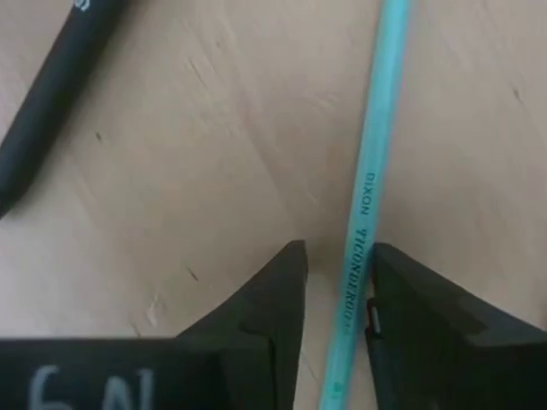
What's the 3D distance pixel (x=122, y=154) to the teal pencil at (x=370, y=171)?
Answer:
6.4 cm
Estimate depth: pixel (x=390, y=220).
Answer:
9.7 cm
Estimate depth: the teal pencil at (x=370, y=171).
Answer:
9.2 cm
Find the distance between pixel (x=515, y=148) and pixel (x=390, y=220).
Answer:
3.8 cm
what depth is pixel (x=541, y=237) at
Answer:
9.6 cm
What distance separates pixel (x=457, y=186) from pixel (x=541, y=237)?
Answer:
2.9 cm
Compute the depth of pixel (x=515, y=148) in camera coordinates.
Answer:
9.2 cm
